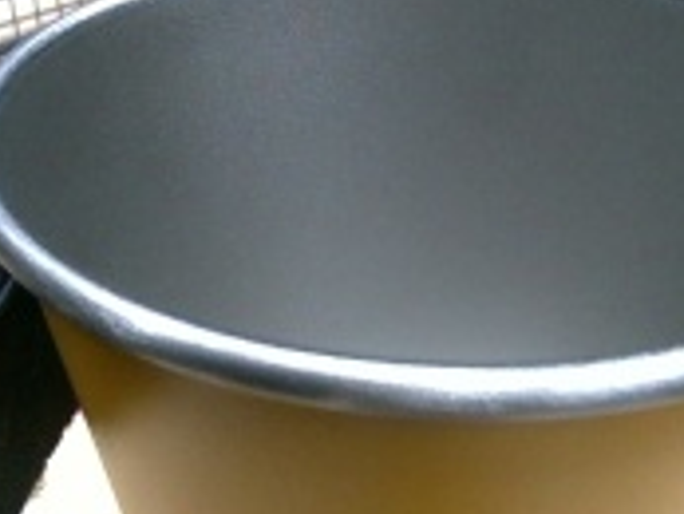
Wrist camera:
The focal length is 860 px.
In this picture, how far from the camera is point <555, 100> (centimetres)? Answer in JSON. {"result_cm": 9.7}
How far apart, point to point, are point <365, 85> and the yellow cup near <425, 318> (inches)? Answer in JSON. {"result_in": 1.6}
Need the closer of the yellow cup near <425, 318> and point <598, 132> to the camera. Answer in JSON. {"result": "point <598, 132>"}
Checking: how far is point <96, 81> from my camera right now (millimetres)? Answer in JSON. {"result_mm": 81}
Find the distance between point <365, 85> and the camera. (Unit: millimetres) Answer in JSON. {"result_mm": 102}
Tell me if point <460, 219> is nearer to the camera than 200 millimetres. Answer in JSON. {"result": true}
